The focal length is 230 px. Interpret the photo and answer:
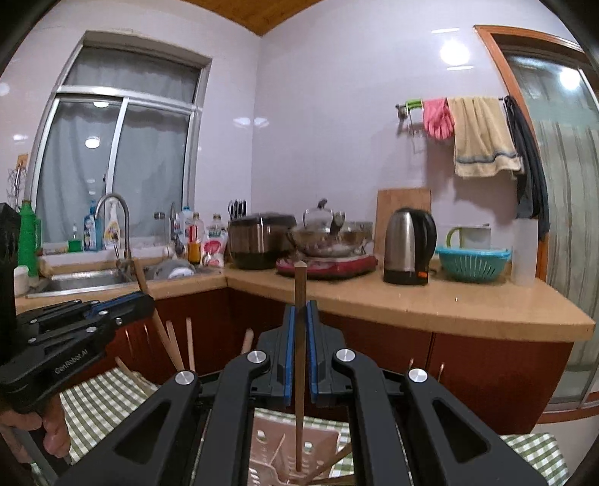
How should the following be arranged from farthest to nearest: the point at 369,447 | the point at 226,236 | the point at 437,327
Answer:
the point at 226,236 → the point at 437,327 → the point at 369,447

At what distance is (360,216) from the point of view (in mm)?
1088

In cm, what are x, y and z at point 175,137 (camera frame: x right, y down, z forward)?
(-86.4, -74.9, 134.2)

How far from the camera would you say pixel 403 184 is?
940 mm

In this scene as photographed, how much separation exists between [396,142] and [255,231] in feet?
2.482

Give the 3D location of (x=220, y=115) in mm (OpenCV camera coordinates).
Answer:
(-547, -892, 1387)

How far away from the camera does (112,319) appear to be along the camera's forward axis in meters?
0.107

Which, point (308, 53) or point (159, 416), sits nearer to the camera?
point (159, 416)

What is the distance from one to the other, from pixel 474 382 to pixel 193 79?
7.391ft

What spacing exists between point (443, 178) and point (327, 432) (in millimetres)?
982

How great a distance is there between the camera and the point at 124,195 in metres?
1.089

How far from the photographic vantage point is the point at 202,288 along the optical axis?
2.470 ft

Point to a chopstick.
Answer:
[300,289]

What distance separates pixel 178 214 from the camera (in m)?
1.157

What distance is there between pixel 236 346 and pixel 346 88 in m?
1.396

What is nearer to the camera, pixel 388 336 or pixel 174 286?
pixel 388 336

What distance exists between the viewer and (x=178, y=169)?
1369 millimetres

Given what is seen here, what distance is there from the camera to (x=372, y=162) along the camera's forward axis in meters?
1.033
